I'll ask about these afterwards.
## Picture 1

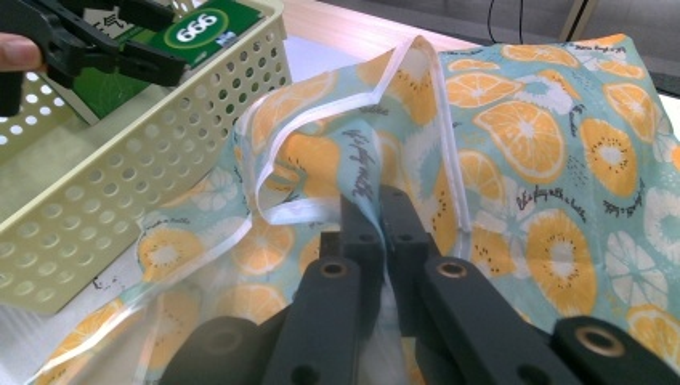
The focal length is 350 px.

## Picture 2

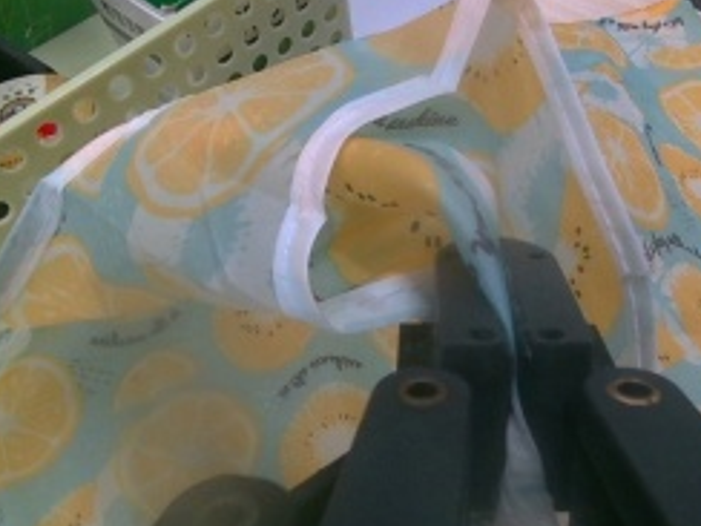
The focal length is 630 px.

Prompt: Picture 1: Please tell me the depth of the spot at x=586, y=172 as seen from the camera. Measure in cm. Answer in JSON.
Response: {"answer_cm": 16.2}

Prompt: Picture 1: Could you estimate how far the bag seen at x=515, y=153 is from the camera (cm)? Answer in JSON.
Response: {"answer_cm": 15.7}

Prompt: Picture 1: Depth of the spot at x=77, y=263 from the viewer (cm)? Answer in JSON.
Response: {"answer_cm": 23.8}

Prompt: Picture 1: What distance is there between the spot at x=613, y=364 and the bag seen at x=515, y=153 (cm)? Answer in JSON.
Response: {"answer_cm": 12.1}

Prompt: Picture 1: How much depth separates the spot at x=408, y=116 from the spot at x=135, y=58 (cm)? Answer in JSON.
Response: {"answer_cm": 8.5}

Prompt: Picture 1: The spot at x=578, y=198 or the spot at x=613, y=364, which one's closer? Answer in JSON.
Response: {"answer": "spot at x=613, y=364"}

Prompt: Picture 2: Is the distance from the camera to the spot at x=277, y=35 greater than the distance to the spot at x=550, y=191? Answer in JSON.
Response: {"answer": true}

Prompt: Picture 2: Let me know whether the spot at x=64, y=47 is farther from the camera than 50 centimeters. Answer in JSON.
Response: {"answer": false}

